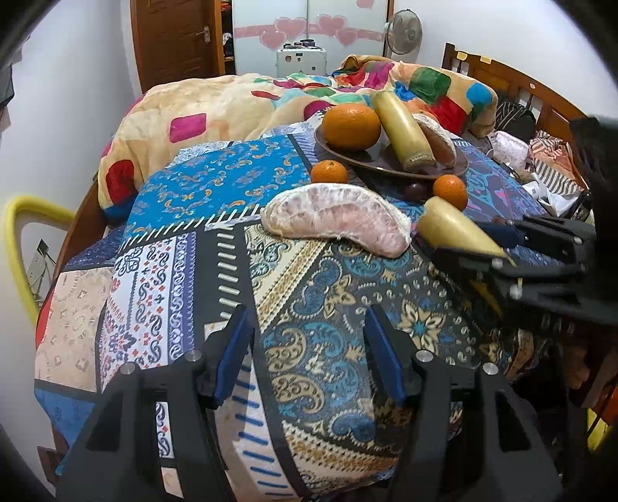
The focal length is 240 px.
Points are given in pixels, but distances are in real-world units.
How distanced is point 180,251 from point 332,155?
194mm

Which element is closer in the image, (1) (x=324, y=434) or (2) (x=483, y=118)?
(1) (x=324, y=434)

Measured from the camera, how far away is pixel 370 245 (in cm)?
16.1

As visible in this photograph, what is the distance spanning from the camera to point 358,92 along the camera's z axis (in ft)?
1.929

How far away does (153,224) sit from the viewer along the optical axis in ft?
0.625

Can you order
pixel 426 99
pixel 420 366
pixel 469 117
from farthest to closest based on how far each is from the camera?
1. pixel 426 99
2. pixel 469 117
3. pixel 420 366

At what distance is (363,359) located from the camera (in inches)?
4.44

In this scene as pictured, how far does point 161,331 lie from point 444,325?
0.570 feet

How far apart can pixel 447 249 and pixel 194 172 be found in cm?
26.4

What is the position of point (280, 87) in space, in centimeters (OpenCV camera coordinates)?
(-10.7, -60.0, 72.9)

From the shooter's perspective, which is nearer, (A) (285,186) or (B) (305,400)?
(B) (305,400)

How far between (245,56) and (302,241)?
2.043 meters

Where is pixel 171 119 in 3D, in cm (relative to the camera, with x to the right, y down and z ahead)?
(-33.6, -31.4, 44.2)

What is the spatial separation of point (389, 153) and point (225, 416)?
0.295 meters

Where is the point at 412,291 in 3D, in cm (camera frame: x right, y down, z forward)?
(6.6, 2.7, 14.0)

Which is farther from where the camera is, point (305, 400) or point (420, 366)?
point (305, 400)

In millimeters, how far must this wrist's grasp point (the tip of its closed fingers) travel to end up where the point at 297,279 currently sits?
26

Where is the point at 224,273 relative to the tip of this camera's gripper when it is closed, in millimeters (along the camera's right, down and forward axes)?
(-57, -18, 22)

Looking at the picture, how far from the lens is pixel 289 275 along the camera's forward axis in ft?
0.498

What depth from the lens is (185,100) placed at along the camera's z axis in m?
0.488

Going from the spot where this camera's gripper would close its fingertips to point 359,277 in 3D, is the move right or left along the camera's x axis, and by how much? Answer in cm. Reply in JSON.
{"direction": "right", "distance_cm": 3.2}

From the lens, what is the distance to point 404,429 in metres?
0.083

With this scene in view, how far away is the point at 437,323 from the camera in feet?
0.403

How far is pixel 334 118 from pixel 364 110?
0.117ft

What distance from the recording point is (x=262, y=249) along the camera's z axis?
6.58 inches

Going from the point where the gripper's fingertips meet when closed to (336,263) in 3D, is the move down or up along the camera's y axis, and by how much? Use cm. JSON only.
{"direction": "up", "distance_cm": 2.5}

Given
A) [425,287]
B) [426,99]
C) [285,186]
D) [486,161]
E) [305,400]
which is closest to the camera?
[305,400]
